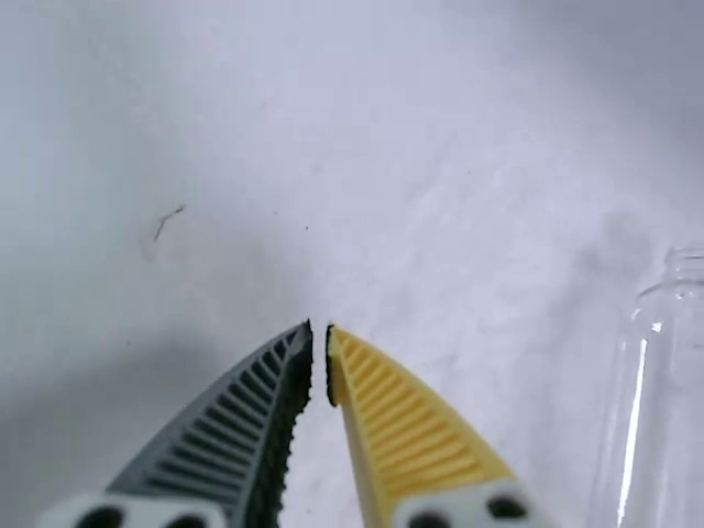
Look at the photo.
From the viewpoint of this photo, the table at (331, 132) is 188 mm away.
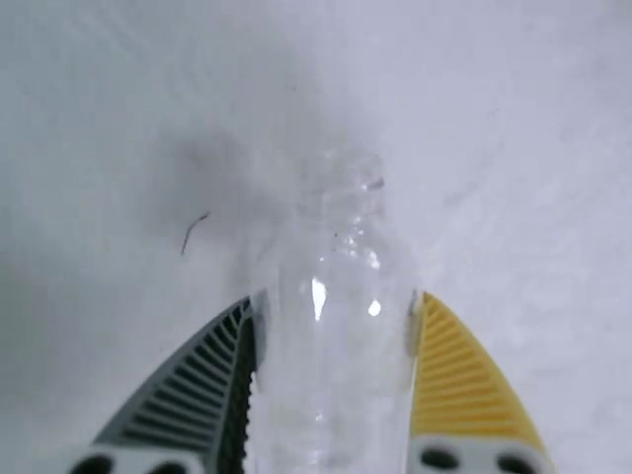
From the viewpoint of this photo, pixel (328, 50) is 136 mm away.
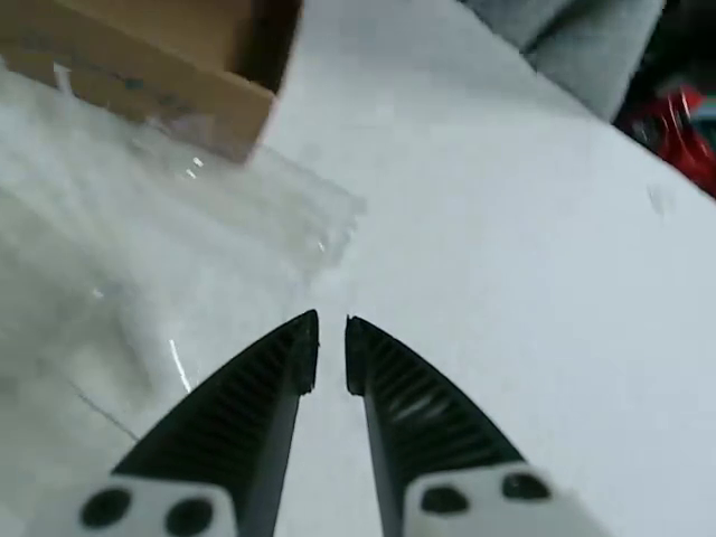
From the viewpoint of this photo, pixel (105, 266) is 225 mm away.
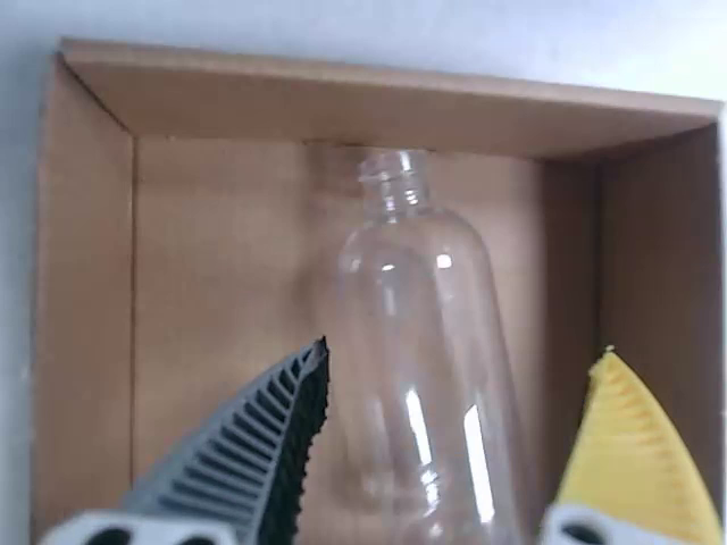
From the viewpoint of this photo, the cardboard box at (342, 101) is 128 mm away.
